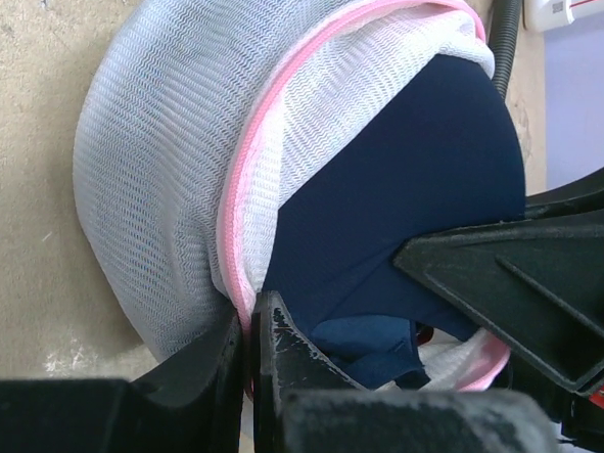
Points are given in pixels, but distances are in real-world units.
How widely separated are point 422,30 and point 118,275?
0.122 meters

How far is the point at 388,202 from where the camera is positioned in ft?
0.503

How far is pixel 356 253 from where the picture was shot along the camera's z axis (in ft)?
0.510

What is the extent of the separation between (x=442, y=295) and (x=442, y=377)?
0.038m

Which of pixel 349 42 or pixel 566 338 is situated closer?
pixel 349 42

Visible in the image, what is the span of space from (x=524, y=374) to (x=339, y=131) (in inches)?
15.25

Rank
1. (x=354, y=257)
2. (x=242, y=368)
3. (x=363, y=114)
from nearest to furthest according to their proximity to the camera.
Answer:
(x=242, y=368), (x=363, y=114), (x=354, y=257)

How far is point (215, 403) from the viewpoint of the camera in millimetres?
67

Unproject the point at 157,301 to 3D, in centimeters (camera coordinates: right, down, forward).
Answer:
(-4.5, 2.3, 13.4)

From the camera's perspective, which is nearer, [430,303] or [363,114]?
[363,114]

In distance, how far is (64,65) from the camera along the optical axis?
0.501 feet

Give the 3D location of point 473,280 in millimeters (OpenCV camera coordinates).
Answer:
(63, 20, 165)

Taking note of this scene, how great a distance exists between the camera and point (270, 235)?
0.130m

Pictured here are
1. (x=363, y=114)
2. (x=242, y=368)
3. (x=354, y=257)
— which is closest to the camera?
(x=242, y=368)

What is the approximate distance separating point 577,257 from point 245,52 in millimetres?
133

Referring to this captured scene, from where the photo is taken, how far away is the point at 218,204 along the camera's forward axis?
119 mm

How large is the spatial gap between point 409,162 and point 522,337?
3.20 inches

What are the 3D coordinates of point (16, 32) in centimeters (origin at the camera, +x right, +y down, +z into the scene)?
(-9.6, -6.5, 14.1)

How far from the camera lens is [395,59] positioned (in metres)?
0.130

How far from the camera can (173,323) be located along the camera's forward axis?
134 millimetres

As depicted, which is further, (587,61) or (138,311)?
(587,61)

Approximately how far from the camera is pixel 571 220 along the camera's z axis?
0.510 ft

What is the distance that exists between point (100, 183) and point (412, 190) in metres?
0.103
